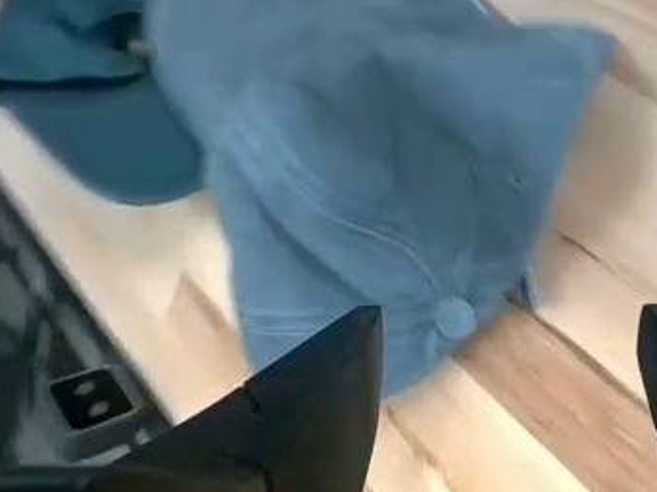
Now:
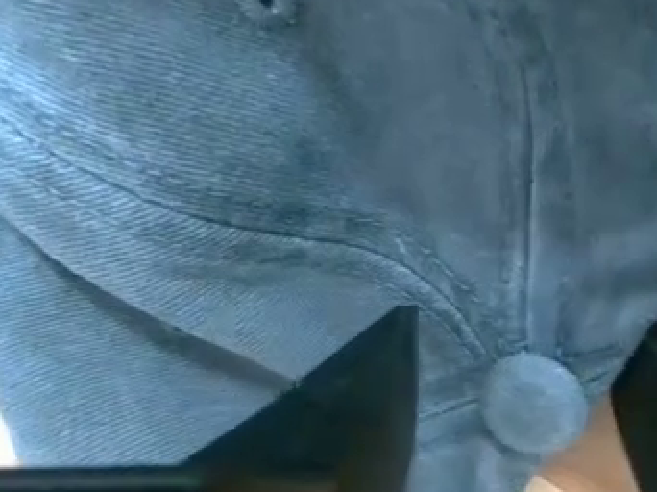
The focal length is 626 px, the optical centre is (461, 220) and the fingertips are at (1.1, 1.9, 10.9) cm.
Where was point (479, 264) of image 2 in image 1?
[443, 259]
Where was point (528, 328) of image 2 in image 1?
[459, 286]
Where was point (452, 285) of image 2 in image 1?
[430, 264]
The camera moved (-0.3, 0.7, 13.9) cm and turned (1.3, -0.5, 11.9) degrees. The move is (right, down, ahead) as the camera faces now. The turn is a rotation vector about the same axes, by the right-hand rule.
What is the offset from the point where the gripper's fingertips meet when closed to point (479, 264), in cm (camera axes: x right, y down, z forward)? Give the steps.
In image 1: (443, 259)
Lens distortion: too large to triangulate
Depth by eye ≈ 9.4 cm
Right of the camera = (x − centre x) × depth ÷ focal length = (479 − 461) × 9.4 ÷ 626 = 0.3 cm
Down from the camera = (y − centre y) × depth ÷ focal length = (264 − 220) × 9.4 ÷ 626 = 0.7 cm
Offset = (right, down, depth) − fingertips = (0.3, 0.7, 9.4) − (1.1, 1.9, 10.9) = (-0.8, -1.2, -1.5) cm
Would the fingertips close on that exact spot? maybe
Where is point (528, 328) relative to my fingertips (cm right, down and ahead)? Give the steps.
In image 1: (459, 286)
Lens distortion: too large to triangulate
Depth by eye ≈ 9.4 cm
Right of the camera = (x − centre x) × depth ÷ focal length = (528 − 461) × 9.4 ÷ 626 = 1.0 cm
Down from the camera = (y − centre y) × depth ÷ focal length = (328 − 220) × 9.4 ÷ 626 = 1.6 cm
Offset = (right, down, depth) − fingertips = (1.0, 1.6, 9.4) − (1.1, 1.9, 10.9) = (-0.1, -0.3, -1.5) cm
Would the fingertips close on that exact spot? yes
